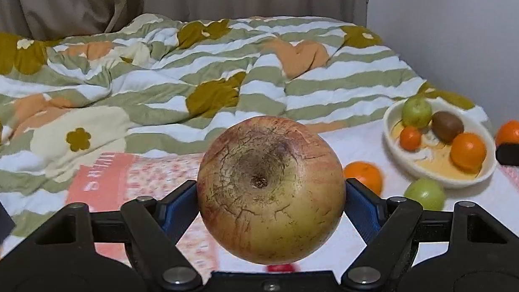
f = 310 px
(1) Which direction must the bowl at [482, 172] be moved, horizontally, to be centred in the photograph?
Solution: Left.
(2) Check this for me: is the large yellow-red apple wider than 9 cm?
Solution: No.
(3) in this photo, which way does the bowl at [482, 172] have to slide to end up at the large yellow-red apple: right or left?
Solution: Left.
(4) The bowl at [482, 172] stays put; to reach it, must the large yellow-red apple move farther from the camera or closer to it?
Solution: Farther.
